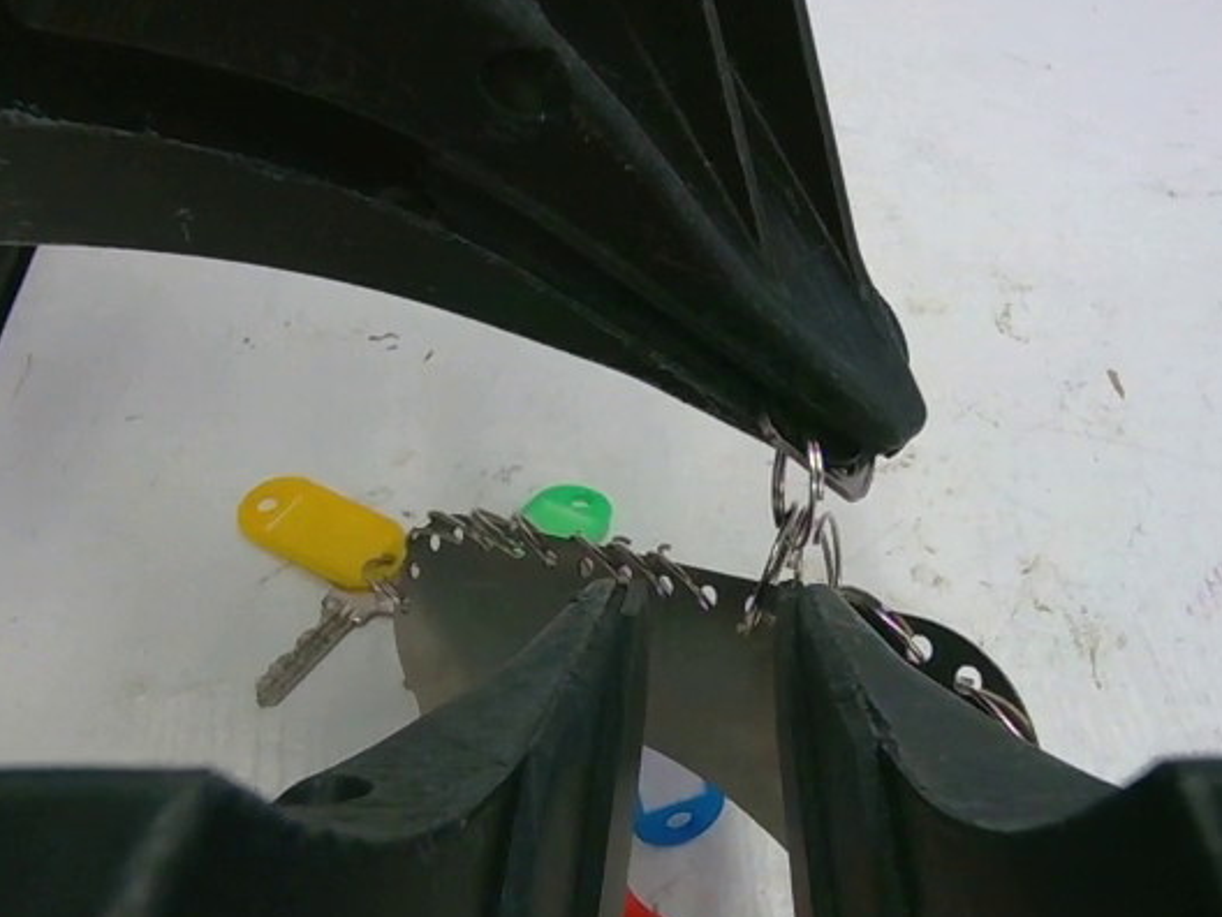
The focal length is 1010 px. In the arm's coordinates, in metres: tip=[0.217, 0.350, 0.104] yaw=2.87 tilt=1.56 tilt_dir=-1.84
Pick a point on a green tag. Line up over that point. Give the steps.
Green tag: pixel (568, 510)
Where the gripper would land: (707, 610)
Offset right in the image ≈ -0.029 m
Offset up in the image ≈ 0.089 m
Image right, in the arm's axes = (cos(yaw), sin(yaw)) = (cos(2.87), sin(2.87)) = (-0.963, 0.268)
Image up, in the arm's axes = (-sin(yaw), cos(yaw)) = (-0.268, -0.963)
Move = offset right · image right + offset up · image up = -0.029 · (-0.963, 0.268) + 0.089 · (-0.268, -0.963) = (0.004, -0.093) m
New position = tip + move = (0.217, 0.350) + (0.004, -0.093) = (0.221, 0.257) m
Distance to move = √(0.004² + (-0.093)²) = 0.093 m
Lined up before the move (within 0.02 m)? 0.093 ≥ 0.02, so no
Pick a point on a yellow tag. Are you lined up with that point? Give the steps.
Yellow tag: pixel (304, 522)
Where the gripper would land: (707, 610)
Offset right in the image ≈ -0.095 m
Offset up in the image ≈ 0.077 m
Image right, in the arm's axes = (cos(yaw), sin(yaw)) = (cos(2.87), sin(2.87)) = (-0.963, 0.268)
Image up, in the arm's axes = (-sin(yaw), cos(yaw)) = (-0.268, -0.963)
Move = offset right · image right + offset up · image up = -0.095 · (-0.963, 0.268) + 0.077 · (-0.268, -0.963) = (0.071, -0.100) m
New position = tip + move = (0.217, 0.350) + (0.071, -0.100) = (0.288, 0.250) m
Distance to move = √(0.071² + (-0.100)²) = 0.123 m
Lined up (within 0.02 m)? 0.123 ≥ 0.02, so no
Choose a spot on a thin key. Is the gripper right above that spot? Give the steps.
Thin key: pixel (350, 607)
Where the gripper would land: (707, 610)
Offset right in the image ≈ -0.080 m
Offset up in the image ≈ 0.055 m
Image right, in the arm's axes = (cos(yaw), sin(yaw)) = (cos(2.87), sin(2.87)) = (-0.963, 0.268)
Image up, in the arm's axes = (-sin(yaw), cos(yaw)) = (-0.268, -0.963)
Move = offset right · image right + offset up · image up = -0.080 · (-0.963, 0.268) + 0.055 · (-0.268, -0.963) = (0.062, -0.074) m
New position = tip + move = (0.217, 0.350) + (0.062, -0.074) = (0.279, 0.276) m
Distance to move = √(0.062² + (-0.074)²) = 0.097 m
Lined up (within 0.02 m)? 0.097 ≥ 0.02, so no
